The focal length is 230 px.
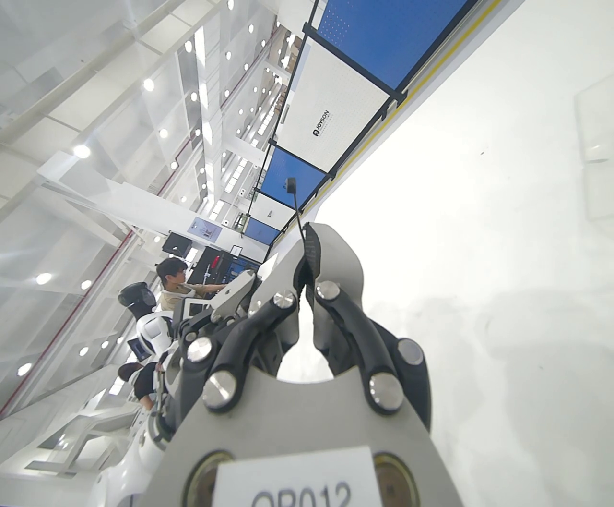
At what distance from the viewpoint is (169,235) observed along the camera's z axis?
13.423 ft

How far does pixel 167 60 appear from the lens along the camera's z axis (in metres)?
4.053

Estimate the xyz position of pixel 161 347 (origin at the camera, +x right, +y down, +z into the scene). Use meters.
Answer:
(-0.912, 0.649, 1.303)

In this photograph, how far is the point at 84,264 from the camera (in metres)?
4.652

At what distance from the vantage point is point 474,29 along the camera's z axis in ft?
4.708

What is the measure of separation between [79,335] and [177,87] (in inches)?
242.82

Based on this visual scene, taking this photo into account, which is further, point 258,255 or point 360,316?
point 258,255

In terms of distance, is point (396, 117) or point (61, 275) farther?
point (61, 275)

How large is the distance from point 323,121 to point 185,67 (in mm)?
4391

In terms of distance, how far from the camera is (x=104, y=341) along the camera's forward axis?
5603 mm

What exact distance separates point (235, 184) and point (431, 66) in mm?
5530

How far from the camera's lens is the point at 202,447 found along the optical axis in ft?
0.162

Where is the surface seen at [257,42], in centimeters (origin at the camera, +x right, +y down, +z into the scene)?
(-149.7, -559.7, 600.8)

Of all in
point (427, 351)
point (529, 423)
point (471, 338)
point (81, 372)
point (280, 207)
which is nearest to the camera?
point (529, 423)

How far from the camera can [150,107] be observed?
14.594ft

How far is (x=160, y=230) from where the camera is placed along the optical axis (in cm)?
403.2

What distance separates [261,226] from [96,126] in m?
3.203

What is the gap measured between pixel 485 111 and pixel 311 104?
8.544 feet

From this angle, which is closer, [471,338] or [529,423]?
[529,423]

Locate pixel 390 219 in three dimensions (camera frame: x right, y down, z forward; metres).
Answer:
(0.124, -0.034, 0.334)

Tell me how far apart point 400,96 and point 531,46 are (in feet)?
7.476

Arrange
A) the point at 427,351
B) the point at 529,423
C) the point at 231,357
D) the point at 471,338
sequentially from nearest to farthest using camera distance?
the point at 231,357
the point at 529,423
the point at 471,338
the point at 427,351

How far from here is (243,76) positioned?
6087 millimetres
